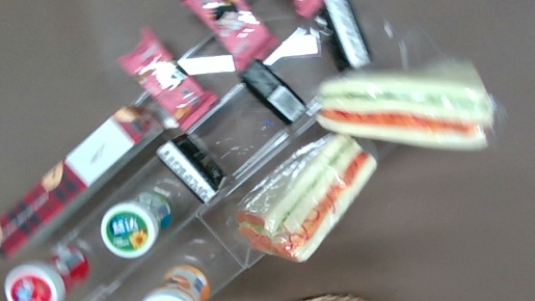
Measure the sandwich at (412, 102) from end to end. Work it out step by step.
Real size ≈ 14.5 cm
Endpoints: (320, 96), (493, 108)
Apparent size = √((493 − 320)² + (108 − 96)²) = 173 px
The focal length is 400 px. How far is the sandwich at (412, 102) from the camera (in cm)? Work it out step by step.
Depth = focal length × real size ÷ apparent size = 400 × 14.5 ÷ 173 = 33.5 cm
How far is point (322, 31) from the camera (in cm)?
52.3
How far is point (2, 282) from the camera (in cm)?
60.0
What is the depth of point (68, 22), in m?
0.534
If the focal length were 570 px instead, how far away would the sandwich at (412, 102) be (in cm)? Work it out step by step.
Depth = focal length × real size ÷ apparent size = 570 × 14.5 ÷ 173 = 47.8 cm
